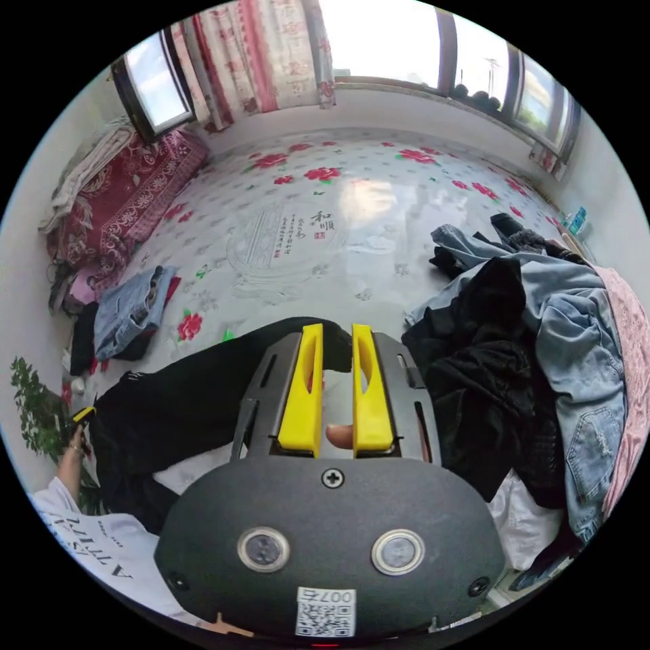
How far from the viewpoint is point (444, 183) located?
0.534 metres

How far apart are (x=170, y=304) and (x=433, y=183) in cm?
99.6

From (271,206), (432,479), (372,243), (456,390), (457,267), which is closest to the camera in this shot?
(432,479)

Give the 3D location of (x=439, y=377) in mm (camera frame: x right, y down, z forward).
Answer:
(160, 64, 237)

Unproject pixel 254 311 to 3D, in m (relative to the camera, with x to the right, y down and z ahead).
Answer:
(-0.152, -0.045, 0.384)

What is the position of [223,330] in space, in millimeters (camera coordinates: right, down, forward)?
(-223, -5, 376)

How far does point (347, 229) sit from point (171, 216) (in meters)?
0.857

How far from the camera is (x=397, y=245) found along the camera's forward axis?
0.417 metres

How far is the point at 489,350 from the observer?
20.8 cm

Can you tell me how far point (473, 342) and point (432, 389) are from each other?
3.94 inches

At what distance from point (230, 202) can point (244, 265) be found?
38.8 centimetres

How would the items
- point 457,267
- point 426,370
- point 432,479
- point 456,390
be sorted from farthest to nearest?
point 457,267, point 426,370, point 456,390, point 432,479

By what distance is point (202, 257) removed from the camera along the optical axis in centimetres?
47.1

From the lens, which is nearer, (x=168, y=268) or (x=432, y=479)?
(x=432, y=479)

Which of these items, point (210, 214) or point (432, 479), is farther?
point (210, 214)

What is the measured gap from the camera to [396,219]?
454 millimetres

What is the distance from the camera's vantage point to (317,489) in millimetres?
41

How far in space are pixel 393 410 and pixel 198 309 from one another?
0.487m

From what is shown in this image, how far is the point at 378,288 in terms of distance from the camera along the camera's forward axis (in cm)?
37.8

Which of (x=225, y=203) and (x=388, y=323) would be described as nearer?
(x=388, y=323)

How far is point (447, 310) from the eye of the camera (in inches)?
12.93

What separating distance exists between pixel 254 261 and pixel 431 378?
45.5cm

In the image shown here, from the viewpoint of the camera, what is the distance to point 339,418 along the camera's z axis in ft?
0.970
